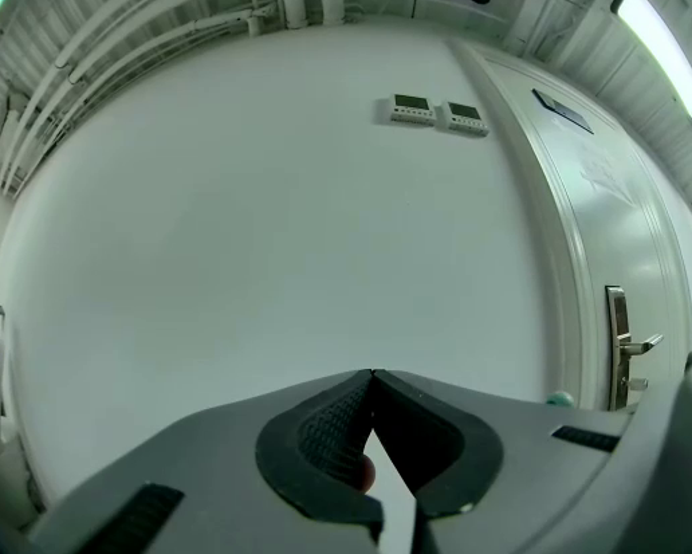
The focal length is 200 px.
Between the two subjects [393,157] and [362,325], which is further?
[393,157]

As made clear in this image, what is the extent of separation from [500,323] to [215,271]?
388mm

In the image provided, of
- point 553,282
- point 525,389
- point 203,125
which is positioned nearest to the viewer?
point 525,389

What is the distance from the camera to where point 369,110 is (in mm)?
323

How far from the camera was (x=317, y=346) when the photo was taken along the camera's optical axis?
0.744 ft

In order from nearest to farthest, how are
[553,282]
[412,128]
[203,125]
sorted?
[553,282] < [412,128] < [203,125]

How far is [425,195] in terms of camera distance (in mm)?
267

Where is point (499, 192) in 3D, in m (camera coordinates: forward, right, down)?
(0.265, 0.252, -0.142)

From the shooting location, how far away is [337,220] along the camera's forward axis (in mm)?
263

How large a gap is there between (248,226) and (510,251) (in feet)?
1.243

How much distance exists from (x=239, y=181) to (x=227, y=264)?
14.0 cm

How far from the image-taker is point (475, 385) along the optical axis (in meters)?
0.200

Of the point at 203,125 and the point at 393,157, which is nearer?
the point at 393,157

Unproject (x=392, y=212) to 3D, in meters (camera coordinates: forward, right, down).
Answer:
(0.262, 0.062, -0.088)

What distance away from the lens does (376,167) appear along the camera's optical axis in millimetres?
283

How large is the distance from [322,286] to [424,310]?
0.125 m

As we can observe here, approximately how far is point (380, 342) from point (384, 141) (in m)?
0.314

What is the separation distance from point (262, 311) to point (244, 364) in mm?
68

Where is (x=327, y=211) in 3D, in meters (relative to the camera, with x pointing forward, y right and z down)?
(0.267, -0.025, -0.089)

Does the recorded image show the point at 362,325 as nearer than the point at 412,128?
Yes

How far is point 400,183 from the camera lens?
0.898 ft

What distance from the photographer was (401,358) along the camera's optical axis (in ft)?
0.711

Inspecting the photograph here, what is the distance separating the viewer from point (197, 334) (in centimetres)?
23.9
